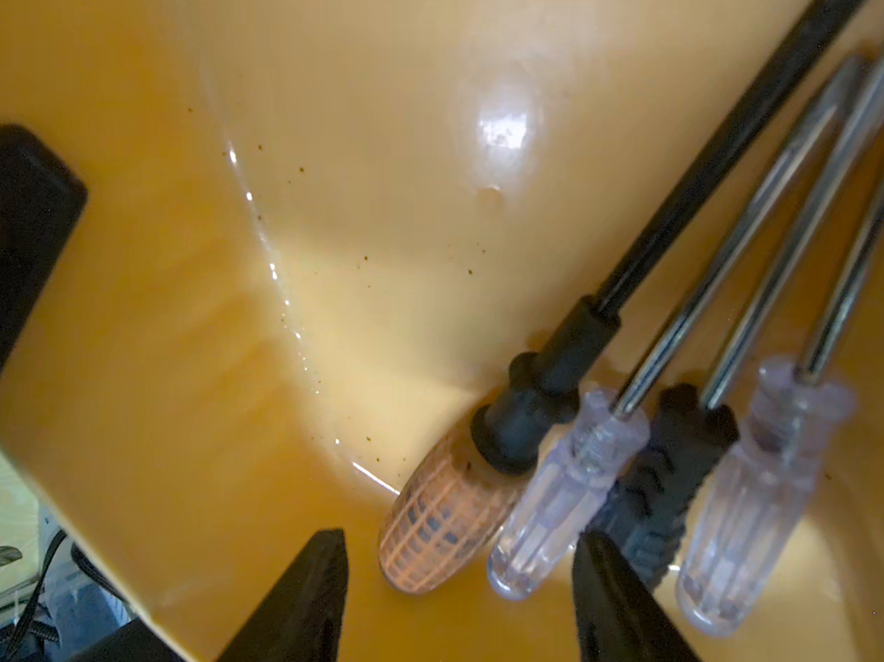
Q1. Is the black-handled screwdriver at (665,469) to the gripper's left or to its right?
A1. Right

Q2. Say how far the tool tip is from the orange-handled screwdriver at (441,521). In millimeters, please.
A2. Roughly 20 mm

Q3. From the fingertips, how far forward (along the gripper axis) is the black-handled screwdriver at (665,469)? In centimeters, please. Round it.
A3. Roughly 1 cm

